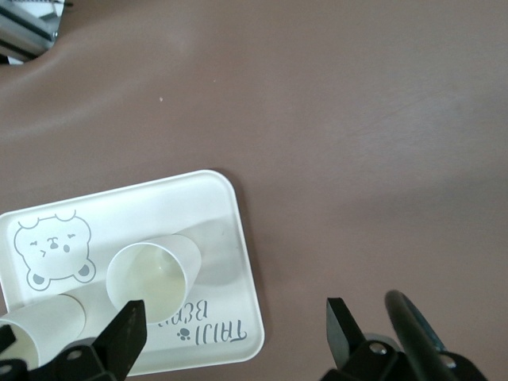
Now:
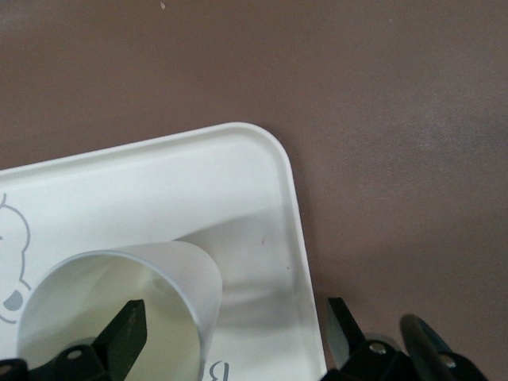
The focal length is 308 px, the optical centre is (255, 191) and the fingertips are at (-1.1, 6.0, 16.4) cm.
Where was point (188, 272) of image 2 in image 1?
[180, 250]
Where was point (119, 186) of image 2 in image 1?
[140, 205]
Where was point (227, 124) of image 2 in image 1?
[198, 171]
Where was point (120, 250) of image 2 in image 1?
[145, 241]
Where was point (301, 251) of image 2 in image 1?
[242, 238]
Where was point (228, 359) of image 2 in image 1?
[205, 298]
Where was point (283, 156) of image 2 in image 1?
[230, 188]
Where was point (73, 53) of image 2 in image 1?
[111, 128]
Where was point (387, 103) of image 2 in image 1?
[290, 153]
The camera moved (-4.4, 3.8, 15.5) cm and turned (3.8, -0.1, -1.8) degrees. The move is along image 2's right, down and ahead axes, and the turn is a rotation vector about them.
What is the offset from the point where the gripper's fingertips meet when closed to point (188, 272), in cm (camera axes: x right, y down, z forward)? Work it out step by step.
In image 1: (180, 250)
Lens distortion: small, but there's too little parallax to triangulate reliably
Depth by eye: about 14.6 cm
Right of the camera = (x - centre x) * depth / focal length = (188 - 255) * 14.6 / 308 = -3.2 cm
Down from the camera = (y - centre y) * depth / focal length = (272 - 191) * 14.6 / 308 = 3.8 cm
Offset = (right, down, depth) - fingertips = (-3.2, 3.8, 14.6) - (-1.1, 6.0, 16.4) = (-2.1, -2.2, -1.8) cm
Between the fingers? no
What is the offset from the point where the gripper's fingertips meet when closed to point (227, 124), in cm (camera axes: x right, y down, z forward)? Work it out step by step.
In image 1: (198, 171)
Lens distortion: small
Without the rotation = (198, 171) rotated by (-3.8, 0.1, 1.8) degrees = (199, 190)
Parallax in y = 190 - 124 = 66 px
Pixels from centre = 190 - 191 = -1 px
Depth = (focal length * move down - pixels from centre * move ahead) / parallax = (308 * 3.8 - (-1) * 15.5) / 66 = (1170.4 - (-15.5)) / 66 = 1185.9 / 66 = 18.0 cm
Right of the camera = (x - centre x) * depth / focal length = (227 - 255) * 18.0 / 308 = -1.6 cm
Down from the camera = (y - centre y) * depth / focal length = (124 - 191) * 18.0 / 308 = -3.9 cm
Offset = (right, down, depth) - fingertips = (-1.6, -3.9, 18.0) - (-1.1, 6.0, 16.4) = (-0.5, -9.9, 1.6) cm
Between the fingers? no
